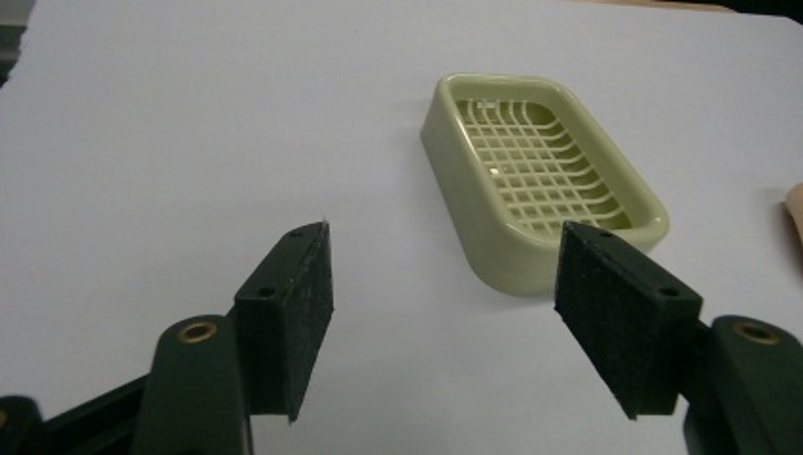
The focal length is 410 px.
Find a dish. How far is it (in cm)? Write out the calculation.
Position in the image: (544, 179)
Edge pixels: (448, 207), (609, 136)
Span in pixels = √((609 - 448)² + (207 - 136)²) = 176 px
Real span ≈ 9.1 cm
Depth = focal length · real span / span in pixels = 410 · 9.1 / 176 = 21.2 cm
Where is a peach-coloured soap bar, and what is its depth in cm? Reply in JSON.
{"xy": [794, 215], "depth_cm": 22.8}
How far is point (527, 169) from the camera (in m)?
0.220
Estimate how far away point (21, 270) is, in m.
0.149
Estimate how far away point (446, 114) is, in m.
0.202
